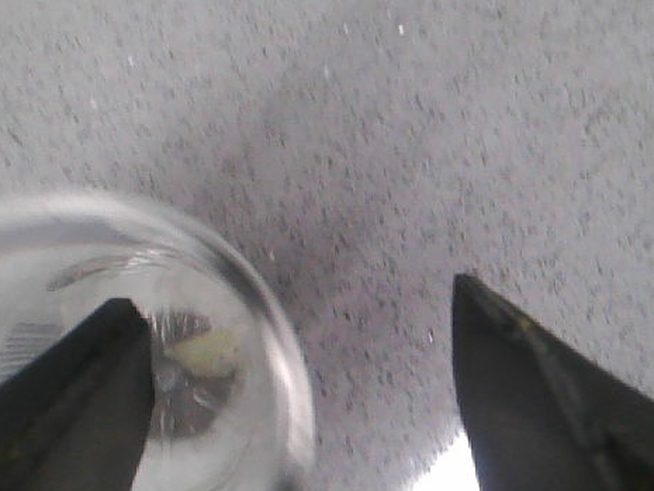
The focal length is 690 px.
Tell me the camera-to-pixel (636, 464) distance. In this image, the depth of pixel (636, 464) is roughly 7.0 cm.
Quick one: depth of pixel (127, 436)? Pixel (127, 436) sits 11.1 cm from the camera.
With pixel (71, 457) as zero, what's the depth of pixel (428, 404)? Relative to pixel (71, 457), pixel (428, 404) is further back by 21.6 cm.
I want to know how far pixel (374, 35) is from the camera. In camera coordinates, pixel (374, 35) has a depth of 33.3 cm.
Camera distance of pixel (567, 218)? From the lens, pixel (567, 218) is about 31.8 cm away.
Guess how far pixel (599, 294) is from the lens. The camera sees pixel (599, 294) at a depth of 31.2 cm.
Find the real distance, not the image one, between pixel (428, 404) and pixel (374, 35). The Euclidean distance from pixel (428, 404) to pixel (374, 35) measures 17.4 cm.
